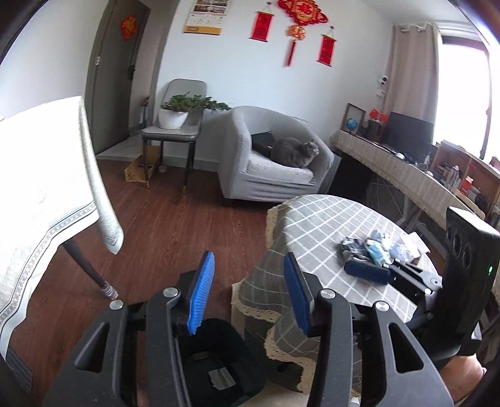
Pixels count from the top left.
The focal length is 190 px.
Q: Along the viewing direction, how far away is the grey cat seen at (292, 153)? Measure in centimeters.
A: 117.7
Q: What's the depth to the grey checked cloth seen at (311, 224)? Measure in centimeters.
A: 39.0
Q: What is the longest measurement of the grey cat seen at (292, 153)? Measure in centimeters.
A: 29.9
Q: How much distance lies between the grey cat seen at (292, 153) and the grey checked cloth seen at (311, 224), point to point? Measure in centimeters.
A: 88.7
